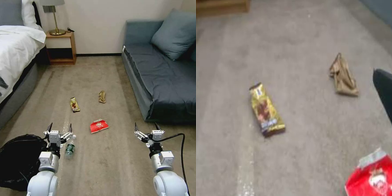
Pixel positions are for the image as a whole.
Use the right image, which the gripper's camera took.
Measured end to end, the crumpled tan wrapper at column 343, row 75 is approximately 143 mm.
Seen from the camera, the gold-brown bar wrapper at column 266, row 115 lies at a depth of 693 mm.
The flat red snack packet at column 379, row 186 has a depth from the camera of 454 mm.
